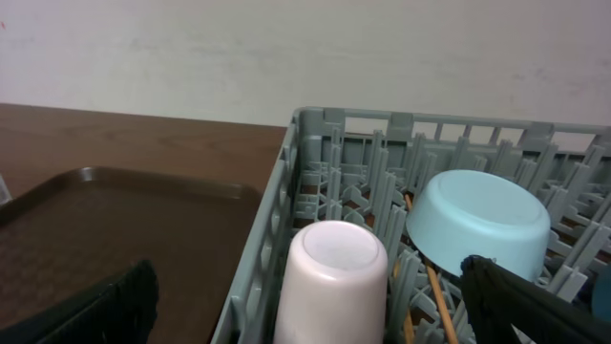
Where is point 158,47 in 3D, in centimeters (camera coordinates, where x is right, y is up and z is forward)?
(-27.4, 23.3, 58.3)

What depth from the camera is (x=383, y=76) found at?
0.543 meters

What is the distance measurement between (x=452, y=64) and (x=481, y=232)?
37.7cm

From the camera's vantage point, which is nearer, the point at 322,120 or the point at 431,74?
the point at 322,120

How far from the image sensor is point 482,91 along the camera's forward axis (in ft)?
1.736

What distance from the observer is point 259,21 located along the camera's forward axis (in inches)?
20.98

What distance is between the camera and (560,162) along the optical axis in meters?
0.419

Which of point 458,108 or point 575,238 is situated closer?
point 575,238

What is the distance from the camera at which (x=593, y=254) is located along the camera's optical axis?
257mm

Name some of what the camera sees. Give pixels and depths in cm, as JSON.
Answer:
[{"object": "pink cup", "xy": [328, 277], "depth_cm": 15.5}]

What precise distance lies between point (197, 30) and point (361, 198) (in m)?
0.423

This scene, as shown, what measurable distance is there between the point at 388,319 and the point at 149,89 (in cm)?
60.9

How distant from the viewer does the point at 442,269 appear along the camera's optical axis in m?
0.282

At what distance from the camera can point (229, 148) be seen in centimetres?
53.5

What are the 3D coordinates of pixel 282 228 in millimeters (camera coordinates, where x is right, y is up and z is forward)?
(-19, -53, 284)

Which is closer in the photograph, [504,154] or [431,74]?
[504,154]

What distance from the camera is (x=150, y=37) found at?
57.6 cm

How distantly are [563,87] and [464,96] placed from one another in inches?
6.03
